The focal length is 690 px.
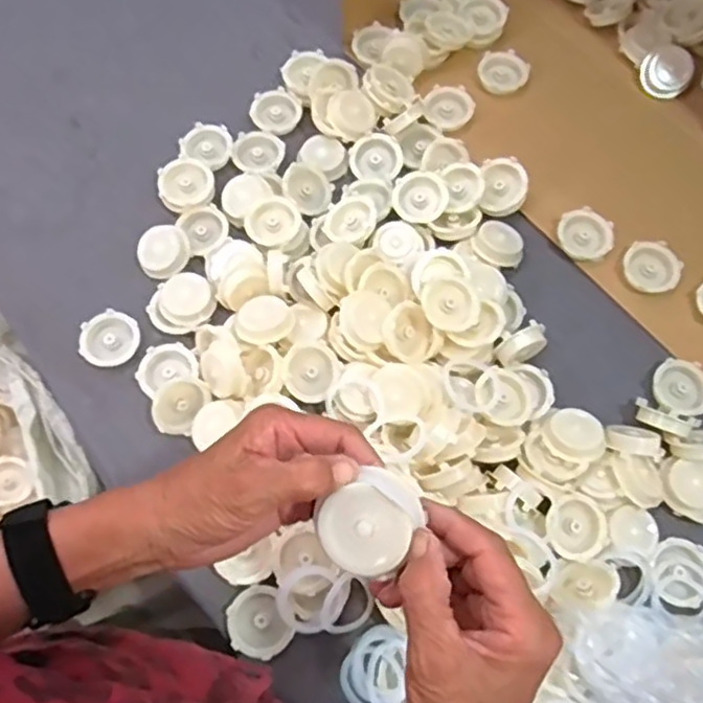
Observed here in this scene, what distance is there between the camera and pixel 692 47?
0.81 metres

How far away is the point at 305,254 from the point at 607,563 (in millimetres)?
422

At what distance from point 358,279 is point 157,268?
213mm

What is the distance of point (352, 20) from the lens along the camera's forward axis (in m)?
0.81

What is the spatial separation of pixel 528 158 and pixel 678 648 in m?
0.52

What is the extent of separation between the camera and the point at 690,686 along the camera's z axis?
1.690 feet

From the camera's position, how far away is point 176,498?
354 millimetres

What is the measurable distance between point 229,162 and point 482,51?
331 millimetres

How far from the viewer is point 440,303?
65.8cm

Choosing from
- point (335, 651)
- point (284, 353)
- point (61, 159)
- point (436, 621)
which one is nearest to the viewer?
point (436, 621)

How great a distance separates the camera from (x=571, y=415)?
645 mm

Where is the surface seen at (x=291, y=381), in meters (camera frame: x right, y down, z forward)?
(-0.057, 0.028, 0.656)

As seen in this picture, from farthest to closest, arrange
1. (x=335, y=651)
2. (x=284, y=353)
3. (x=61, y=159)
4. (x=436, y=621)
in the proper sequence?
(x=61, y=159) → (x=284, y=353) → (x=335, y=651) → (x=436, y=621)

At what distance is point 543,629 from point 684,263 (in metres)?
0.55

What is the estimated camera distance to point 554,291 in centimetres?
72.6

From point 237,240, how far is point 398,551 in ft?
1.52

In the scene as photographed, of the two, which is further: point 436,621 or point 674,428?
point 674,428

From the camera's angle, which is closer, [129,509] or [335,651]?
[129,509]

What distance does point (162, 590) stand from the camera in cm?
126.8

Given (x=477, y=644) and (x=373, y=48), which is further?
(x=373, y=48)

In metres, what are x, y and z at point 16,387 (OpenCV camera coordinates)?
(-0.379, 0.041, 0.776)

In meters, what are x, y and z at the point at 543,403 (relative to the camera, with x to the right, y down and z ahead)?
(0.186, 0.050, 0.665)

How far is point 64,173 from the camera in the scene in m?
0.78
